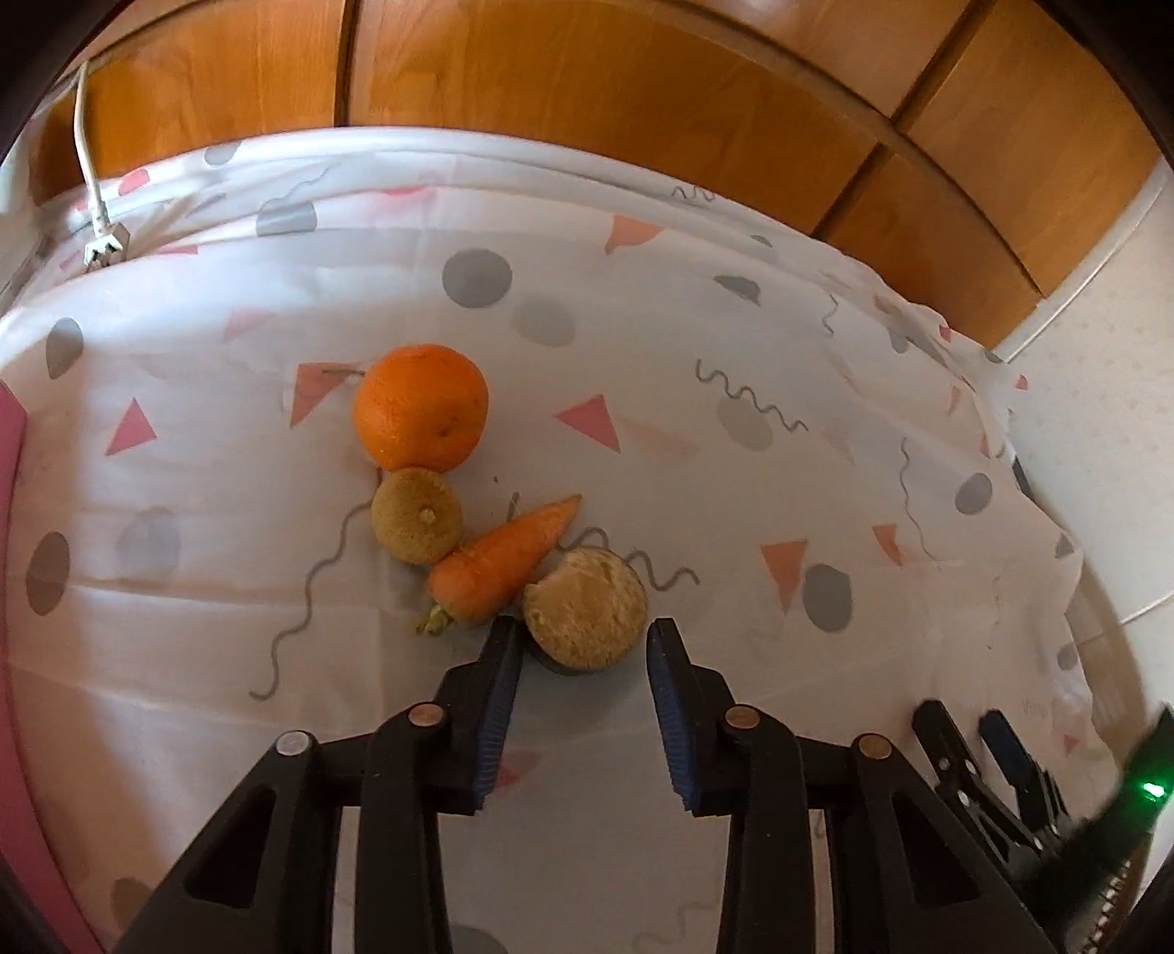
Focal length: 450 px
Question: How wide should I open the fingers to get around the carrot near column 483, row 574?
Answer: 0.7 inches

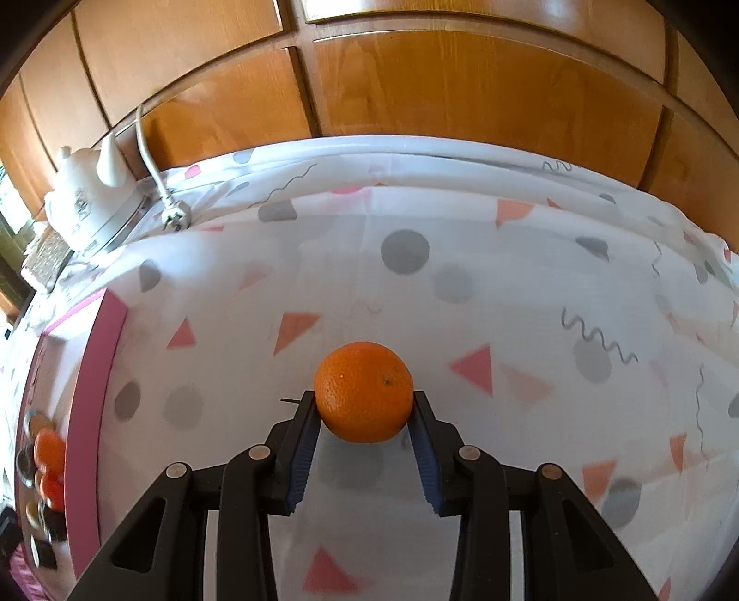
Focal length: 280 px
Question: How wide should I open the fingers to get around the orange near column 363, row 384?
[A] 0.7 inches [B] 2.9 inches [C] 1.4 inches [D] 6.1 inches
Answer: C

